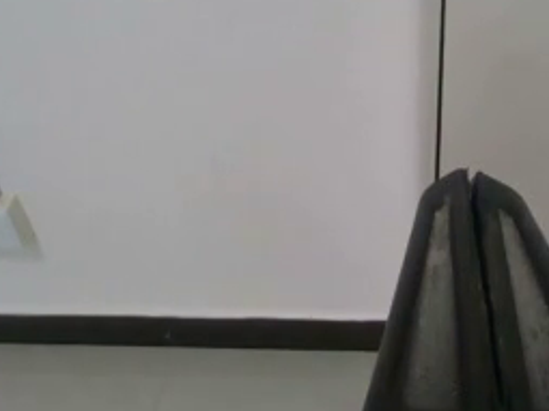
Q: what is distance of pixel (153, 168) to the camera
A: Around 89.7 cm.
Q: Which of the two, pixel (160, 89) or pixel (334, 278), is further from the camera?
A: The more distant is pixel (334, 278).
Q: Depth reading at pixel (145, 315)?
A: The camera is 108.7 cm from pixel (145, 315).
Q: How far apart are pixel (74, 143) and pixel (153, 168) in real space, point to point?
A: 9.3 cm
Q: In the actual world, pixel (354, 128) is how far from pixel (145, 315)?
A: Roughly 46.5 cm in a straight line.
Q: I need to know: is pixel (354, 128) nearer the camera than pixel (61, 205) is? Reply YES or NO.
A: YES.
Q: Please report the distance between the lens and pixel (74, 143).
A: I'd say 89.1 cm.
